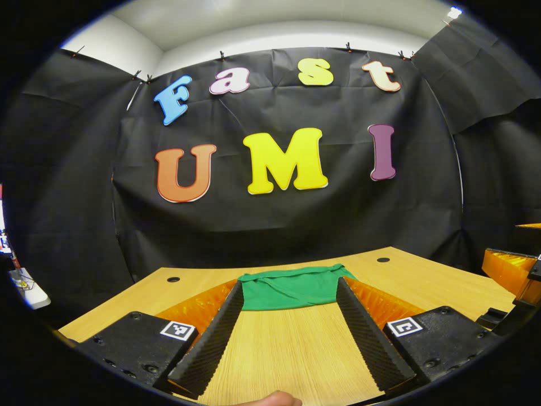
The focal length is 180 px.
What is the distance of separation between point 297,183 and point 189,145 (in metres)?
0.53

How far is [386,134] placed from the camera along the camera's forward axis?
2.063ft

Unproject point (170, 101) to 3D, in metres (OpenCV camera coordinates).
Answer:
(-0.564, -0.627, 0.732)

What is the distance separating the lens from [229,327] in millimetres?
92

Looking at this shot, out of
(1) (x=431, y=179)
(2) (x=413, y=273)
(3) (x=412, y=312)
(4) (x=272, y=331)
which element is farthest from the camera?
(1) (x=431, y=179)

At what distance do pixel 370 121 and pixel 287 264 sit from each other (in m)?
0.79

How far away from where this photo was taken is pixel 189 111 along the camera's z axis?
736 mm

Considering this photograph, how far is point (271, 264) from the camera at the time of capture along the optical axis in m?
0.73

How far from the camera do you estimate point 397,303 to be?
0.252ft

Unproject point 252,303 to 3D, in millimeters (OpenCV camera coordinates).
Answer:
(-55, 307, 416)

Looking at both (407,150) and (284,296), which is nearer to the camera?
(284,296)

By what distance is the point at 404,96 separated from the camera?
58.9cm

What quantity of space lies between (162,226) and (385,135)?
3.692ft

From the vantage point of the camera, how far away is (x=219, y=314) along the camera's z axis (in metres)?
0.09

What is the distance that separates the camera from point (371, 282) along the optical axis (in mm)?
414

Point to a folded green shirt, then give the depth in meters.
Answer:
(292, 287), 0.484 meters

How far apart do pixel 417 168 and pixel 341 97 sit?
0.51 metres

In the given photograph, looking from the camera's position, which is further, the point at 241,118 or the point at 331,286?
the point at 241,118
